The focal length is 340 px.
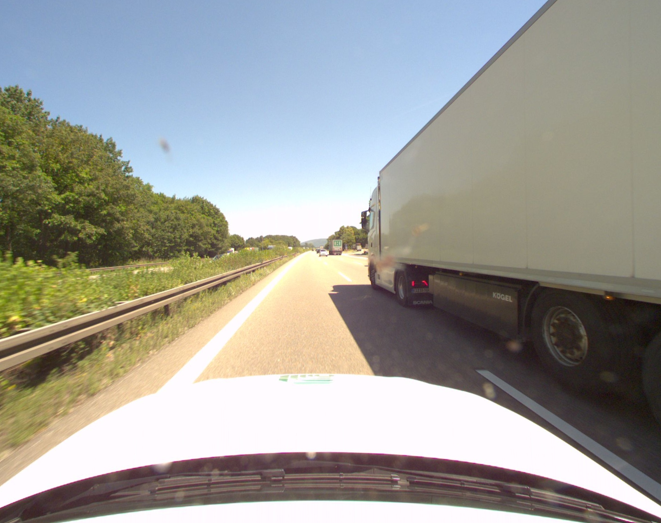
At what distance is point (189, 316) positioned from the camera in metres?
7.53

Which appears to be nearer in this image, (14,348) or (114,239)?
(14,348)

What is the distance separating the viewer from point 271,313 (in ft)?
27.0

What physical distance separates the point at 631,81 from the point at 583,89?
47 centimetres

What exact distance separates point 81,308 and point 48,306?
0.47 metres

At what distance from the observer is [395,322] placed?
7.19m

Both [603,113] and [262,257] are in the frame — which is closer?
[603,113]

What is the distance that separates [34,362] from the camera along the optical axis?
12.1 feet

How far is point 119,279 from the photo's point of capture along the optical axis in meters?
6.66

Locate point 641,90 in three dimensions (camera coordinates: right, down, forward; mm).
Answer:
(2304, -1263, 2683)

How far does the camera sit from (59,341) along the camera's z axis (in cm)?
383

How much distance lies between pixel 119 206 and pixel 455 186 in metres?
50.1

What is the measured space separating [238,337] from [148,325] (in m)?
1.89

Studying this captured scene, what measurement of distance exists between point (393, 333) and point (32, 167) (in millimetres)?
38477

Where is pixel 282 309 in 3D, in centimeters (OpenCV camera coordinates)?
(-123, 121, 869)

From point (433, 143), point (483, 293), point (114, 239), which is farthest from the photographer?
point (114, 239)

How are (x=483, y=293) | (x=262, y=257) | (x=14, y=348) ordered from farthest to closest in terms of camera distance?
1. (x=262, y=257)
2. (x=483, y=293)
3. (x=14, y=348)

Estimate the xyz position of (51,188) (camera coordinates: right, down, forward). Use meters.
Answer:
(-28.27, -7.21, 31.84)

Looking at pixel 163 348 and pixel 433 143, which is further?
pixel 433 143

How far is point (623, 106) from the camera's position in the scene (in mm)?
2824

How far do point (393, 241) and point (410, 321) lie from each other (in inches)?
121

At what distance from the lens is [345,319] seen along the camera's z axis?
7.47m

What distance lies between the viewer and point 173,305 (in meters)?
8.44
